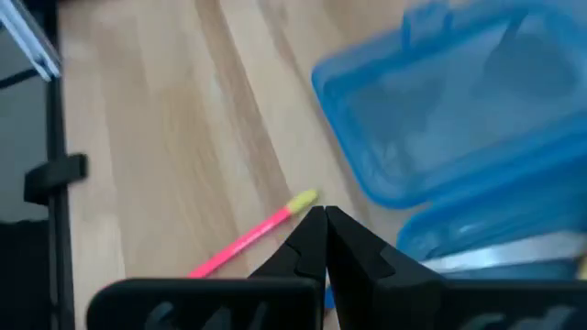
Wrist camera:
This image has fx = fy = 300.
Who's farther from the camera here, the surface at <512, 264> or the surface at <413, 266>?
=> surface at <512, 264>
How far away does the surface at <550, 98> sit from the point where this was shot, in m? Just the number.
=> 0.211
What distance is the surface at <518, 250> from the camera at, in m? Just the number.
=> 0.179
What depth would a depth sensor at the camera report for the surface at <218, 82>, in m? Just the number.
=> 0.269
Now find how far the surface at <518, 250> is from the surface at <353, 36>. Measure in m. Just the number.
=> 0.203
